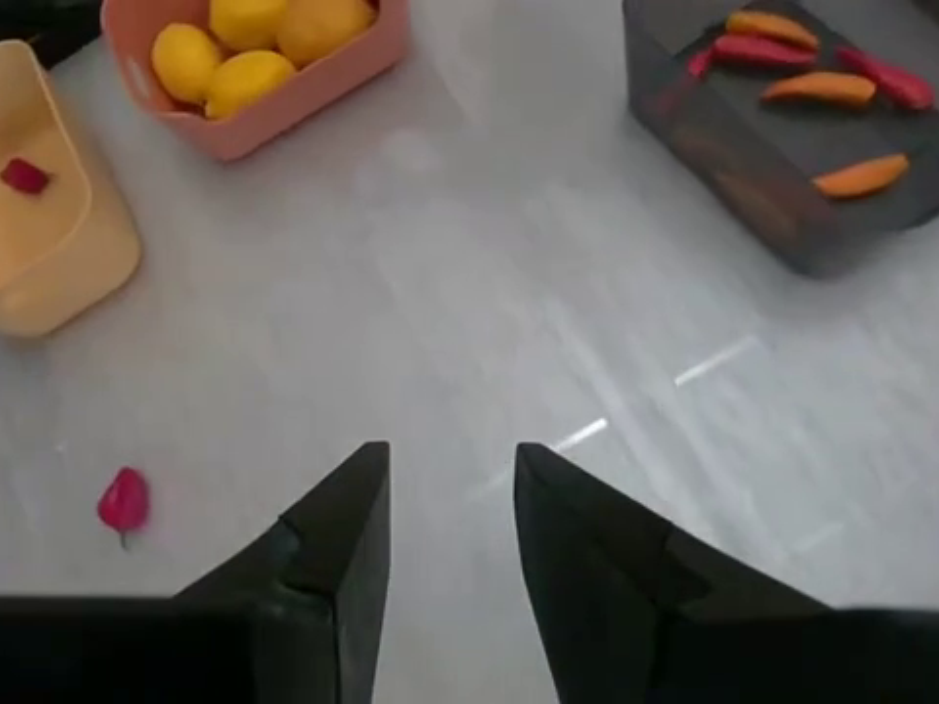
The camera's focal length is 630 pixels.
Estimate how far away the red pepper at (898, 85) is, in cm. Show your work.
Real span ≈ 5.8 cm
Opposite edges: (836, 54), (932, 102)
Span in the image = √((932 - 836)² + (102 - 54)²) = 107 px
Depth = focal length × real span / span in the image = 630 × 5.8 / 107 = 34.1 cm
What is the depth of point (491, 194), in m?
0.417
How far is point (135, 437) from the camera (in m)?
0.433
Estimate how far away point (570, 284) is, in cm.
38.7
